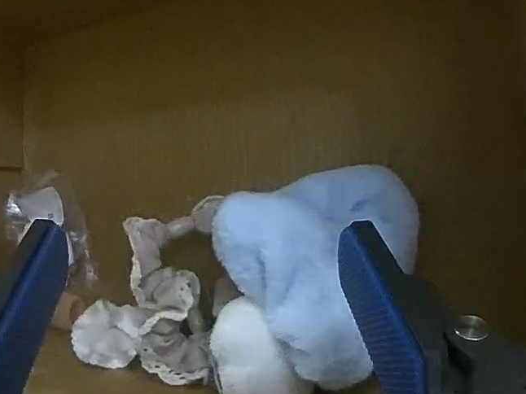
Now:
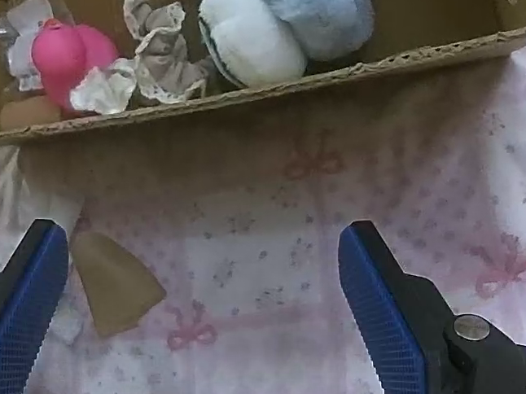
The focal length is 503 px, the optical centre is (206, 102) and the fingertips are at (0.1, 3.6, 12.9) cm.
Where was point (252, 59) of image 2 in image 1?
out of view
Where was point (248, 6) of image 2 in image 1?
[262, 356]
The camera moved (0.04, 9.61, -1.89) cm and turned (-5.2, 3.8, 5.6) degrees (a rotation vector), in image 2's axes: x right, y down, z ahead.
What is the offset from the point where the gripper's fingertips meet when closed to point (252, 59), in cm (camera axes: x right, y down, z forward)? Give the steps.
In image 1: out of view, so can't triangulate
Estimated depth ≈ 16.6 cm
Right of the camera = (x − centre x) × depth / focal length = (252 − 206) × 16.6 / 503 = 1.5 cm
Down from the camera = (y − centre y) × depth / focal length = (59 − 102) × 16.6 / 503 = -1.4 cm
From the fingertips = (right, down, depth) − fingertips = (1.5, -1.4, 16.6) − (0.1, 3.6, 12.9) = (1.4, -5.0, 3.7) cm
If I closed now, would that point be between the fingertips? no
